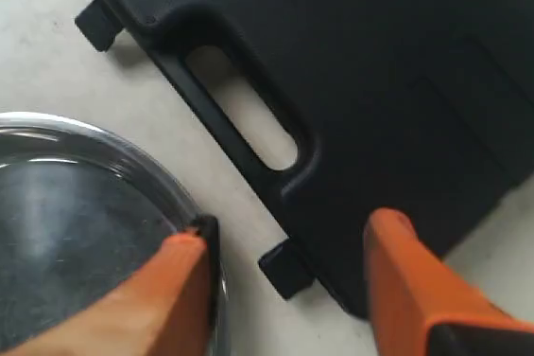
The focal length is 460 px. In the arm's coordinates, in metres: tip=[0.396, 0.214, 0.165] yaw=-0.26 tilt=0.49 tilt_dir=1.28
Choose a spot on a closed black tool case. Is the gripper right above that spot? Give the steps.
Closed black tool case: pixel (391, 58)
Going straight down, the gripper lands at: (287, 216)
Gap right in the picture ~ 0.057 m
Gap up in the picture ~ 0.086 m
Picture right, in the arm's axes = (cos(yaw), sin(yaw)) = (cos(-0.26), sin(-0.26)) = (0.966, -0.257)
Picture up, in the arm's axes = (-sin(yaw), cos(yaw)) = (0.257, 0.966)
Move = gap right * picture right + gap up * picture up = 0.057 * (0.966, -0.257) + 0.086 * (0.257, 0.966) = (0.077, 0.068) m
Target = tip + move = (0.396, 0.214) + (0.077, 0.068) = (0.473, 0.282) m
Length of the move = sqrt(0.077**2 + 0.068**2) = 0.103 m
Lined up (within 0.02 m)? 0.103 >= 0.02, so no
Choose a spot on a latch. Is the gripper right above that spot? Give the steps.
Latch: pixel (287, 269)
Going straight down, the gripper lands at: (287, 216)
Gap right in the picture ~ 0.001 m
Gap up in the picture ~ -0.031 m
Picture right, in the arm's axes = (cos(yaw), sin(yaw)) = (cos(-0.26), sin(-0.26)) = (0.966, -0.257)
Picture up, in the arm's axes = (-sin(yaw), cos(yaw)) = (0.257, 0.966)
Move = gap right * picture right + gap up * picture up = 0.001 * (0.966, -0.257) + (-0.031) * (0.257, 0.966) = (-0.007, -0.030) m
Target = tip + move = (0.396, 0.214) + (-0.007, -0.030) = (0.389, 0.184) m
Length of the move = sqrt((-0.007)**2 + (-0.030)**2) = 0.031 m
Lined up (within 0.02 m)? 0.031 >= 0.02, so no
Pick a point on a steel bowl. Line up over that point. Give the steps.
Steel bowl: pixel (81, 239)
Going straight down, the gripper lands at: (287, 216)
Gap right in the picture ~ -0.122 m
Gap up in the picture ~ -0.018 m
Picture right, in the arm's axes = (cos(yaw), sin(yaw)) = (cos(-0.26), sin(-0.26)) = (0.966, -0.257)
Picture up, in the arm's axes = (-sin(yaw), cos(yaw)) = (0.257, 0.966)
Move = gap right * picture right + gap up * picture up = -0.122 * (0.966, -0.257) + (-0.018) * (0.257, 0.966) = (-0.122, 0.014) m
Target = tip + move = (0.396, 0.214) + (-0.122, 0.014) = (0.274, 0.228) m
Length of the move = sqrt((-0.122)**2 + 0.014**2) = 0.123 m
Lined up before moving (within 0.02 m)? 0.123 >= 0.02, so no
